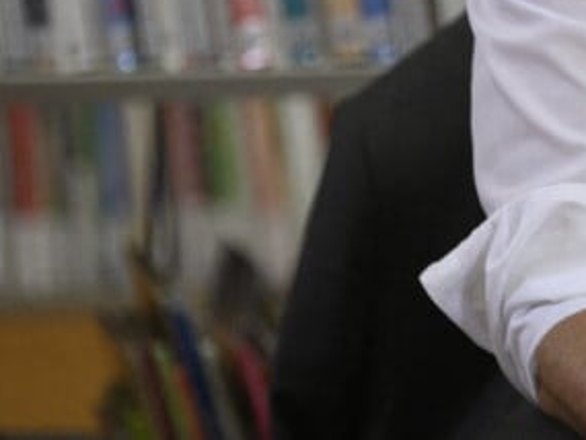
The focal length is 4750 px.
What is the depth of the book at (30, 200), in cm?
380.0
